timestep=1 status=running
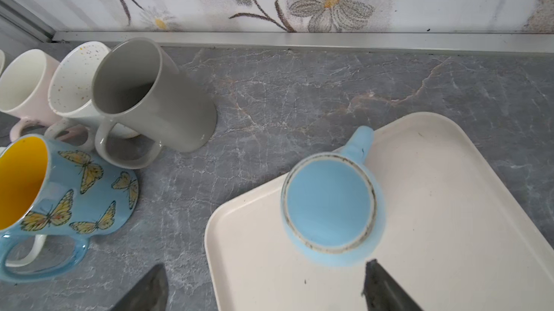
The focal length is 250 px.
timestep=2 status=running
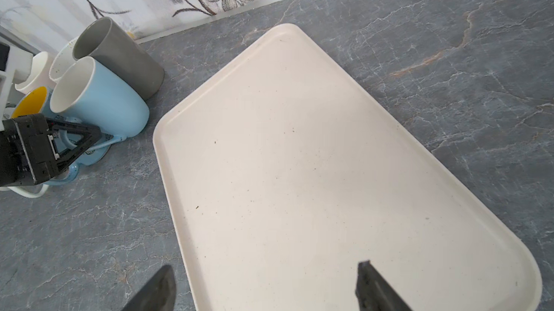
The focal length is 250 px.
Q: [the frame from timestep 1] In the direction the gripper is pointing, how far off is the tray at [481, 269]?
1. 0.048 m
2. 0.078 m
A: 2
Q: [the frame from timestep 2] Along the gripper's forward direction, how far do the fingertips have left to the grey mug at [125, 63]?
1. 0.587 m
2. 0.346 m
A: 2
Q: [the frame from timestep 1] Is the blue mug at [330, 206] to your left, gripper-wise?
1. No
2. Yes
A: 1
